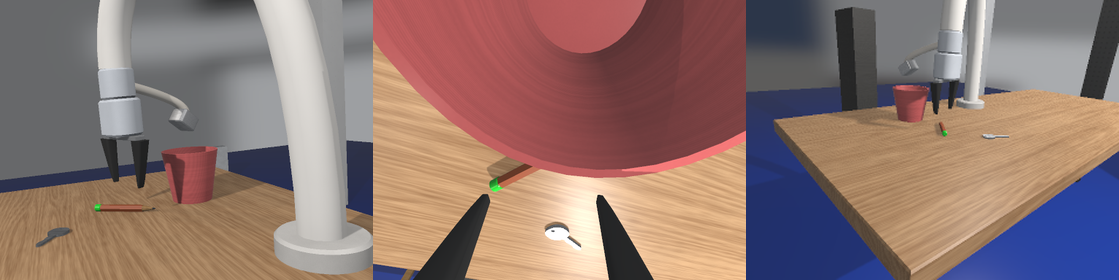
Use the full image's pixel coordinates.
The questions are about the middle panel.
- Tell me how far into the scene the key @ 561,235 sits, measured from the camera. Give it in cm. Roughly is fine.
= 21
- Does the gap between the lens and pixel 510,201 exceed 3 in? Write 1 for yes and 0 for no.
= 1
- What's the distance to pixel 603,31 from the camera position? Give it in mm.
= 97
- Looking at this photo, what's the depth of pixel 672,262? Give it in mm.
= 252
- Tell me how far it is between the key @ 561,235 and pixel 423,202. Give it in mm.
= 144
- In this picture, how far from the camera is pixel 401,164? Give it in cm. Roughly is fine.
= 16
